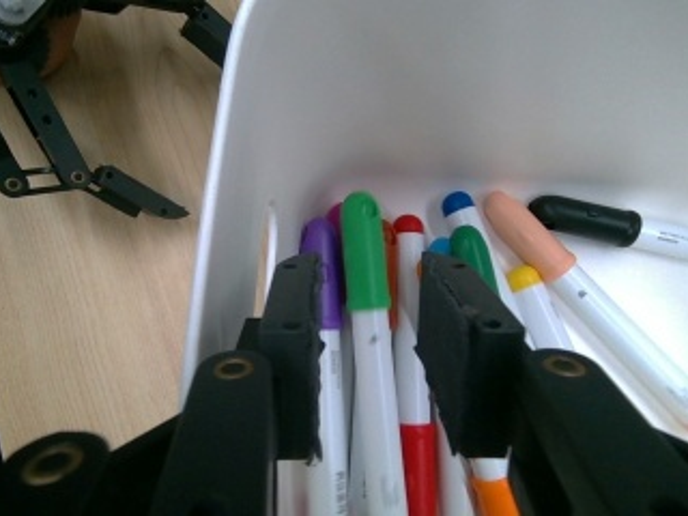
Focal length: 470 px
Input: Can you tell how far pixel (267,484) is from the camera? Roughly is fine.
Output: About 50mm
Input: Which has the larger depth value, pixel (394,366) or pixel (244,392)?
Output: Pixel (394,366)
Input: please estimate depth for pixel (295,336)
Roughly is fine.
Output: About 74mm
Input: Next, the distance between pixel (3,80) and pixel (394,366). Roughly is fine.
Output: About 187mm
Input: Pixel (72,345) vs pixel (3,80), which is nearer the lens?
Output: Pixel (3,80)
